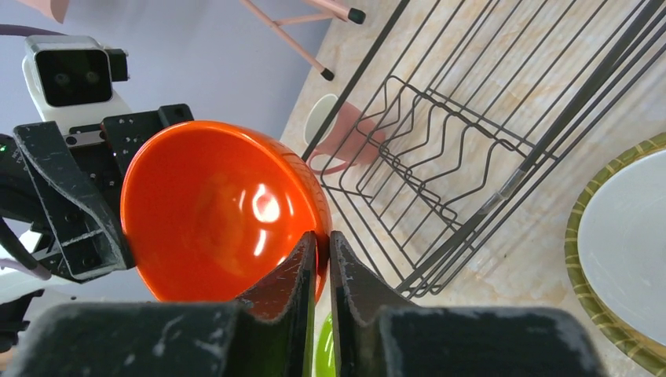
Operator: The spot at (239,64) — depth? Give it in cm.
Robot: 79.4
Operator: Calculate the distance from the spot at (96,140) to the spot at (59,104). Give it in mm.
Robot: 38
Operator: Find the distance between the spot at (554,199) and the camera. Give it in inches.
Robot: 12.1
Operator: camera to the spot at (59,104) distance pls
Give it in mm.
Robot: 237
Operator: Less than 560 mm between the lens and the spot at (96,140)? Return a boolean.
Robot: true
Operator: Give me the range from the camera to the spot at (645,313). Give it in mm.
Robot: 214
